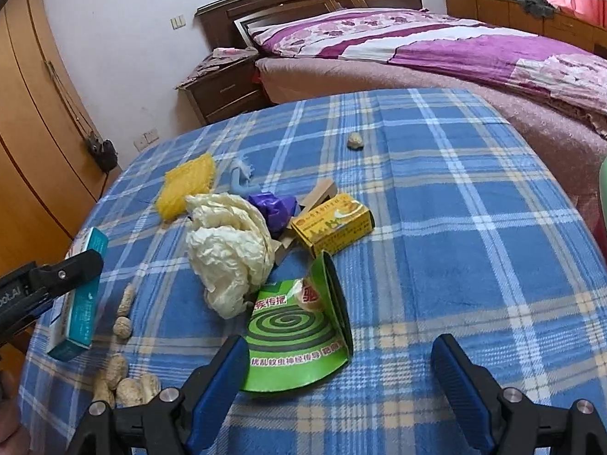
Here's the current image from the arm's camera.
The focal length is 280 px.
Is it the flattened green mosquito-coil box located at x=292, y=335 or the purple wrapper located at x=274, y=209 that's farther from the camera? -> The purple wrapper is farther.
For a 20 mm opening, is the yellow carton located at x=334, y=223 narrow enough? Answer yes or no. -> no
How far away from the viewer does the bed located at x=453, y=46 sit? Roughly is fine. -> 62 cm from the camera.
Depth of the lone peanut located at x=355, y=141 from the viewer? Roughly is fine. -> Estimated at 23 cm.
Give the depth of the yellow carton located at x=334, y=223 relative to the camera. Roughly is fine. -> The camera is 16 cm from the yellow carton located at x=334, y=223.
